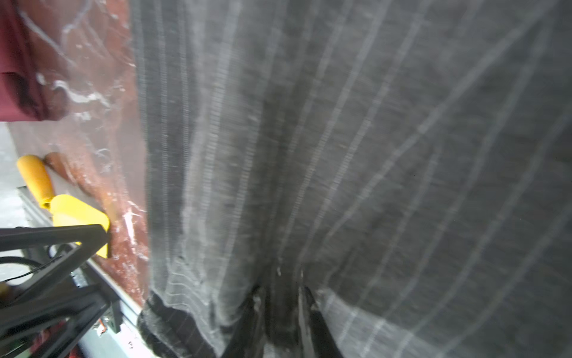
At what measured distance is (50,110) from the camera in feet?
0.809

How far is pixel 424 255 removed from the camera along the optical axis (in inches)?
2.97

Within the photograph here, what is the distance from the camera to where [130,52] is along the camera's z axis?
0.475 ft

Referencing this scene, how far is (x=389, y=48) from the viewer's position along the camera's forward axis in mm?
65

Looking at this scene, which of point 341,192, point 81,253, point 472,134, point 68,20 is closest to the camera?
point 472,134

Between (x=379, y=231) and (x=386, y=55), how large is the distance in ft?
0.196

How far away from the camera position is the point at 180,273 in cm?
13.7

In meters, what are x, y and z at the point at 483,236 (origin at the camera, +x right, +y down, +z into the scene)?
(0.068, 0.017, 0.067)

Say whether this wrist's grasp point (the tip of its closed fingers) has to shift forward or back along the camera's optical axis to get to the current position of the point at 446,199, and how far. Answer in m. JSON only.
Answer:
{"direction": "back", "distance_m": 0.025}

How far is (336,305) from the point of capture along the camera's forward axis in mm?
98

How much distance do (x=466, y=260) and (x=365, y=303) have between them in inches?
1.65

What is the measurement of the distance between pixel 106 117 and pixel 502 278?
0.273 meters

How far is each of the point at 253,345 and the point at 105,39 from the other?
8.57 inches

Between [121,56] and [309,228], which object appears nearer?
[309,228]

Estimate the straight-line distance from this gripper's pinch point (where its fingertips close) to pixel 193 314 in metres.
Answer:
0.094

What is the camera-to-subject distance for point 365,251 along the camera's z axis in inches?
3.37

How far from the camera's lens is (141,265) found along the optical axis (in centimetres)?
22.1

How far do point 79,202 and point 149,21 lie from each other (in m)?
0.244

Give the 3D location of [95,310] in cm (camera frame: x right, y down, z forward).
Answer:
(-9.2, 6.1, 10.1)

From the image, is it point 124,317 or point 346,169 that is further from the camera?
point 124,317

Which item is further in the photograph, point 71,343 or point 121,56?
point 121,56

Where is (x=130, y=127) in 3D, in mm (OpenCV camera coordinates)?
(-123, -42, 168)

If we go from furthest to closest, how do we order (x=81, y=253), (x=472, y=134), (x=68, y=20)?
(x=68, y=20), (x=81, y=253), (x=472, y=134)

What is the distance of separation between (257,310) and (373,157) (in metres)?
0.069

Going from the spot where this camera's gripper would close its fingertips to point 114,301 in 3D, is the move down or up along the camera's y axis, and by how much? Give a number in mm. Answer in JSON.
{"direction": "down", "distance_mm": 108}

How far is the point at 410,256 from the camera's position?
0.078m

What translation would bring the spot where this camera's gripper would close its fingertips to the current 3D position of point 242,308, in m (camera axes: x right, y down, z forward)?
(-0.016, 0.006, 0.001)
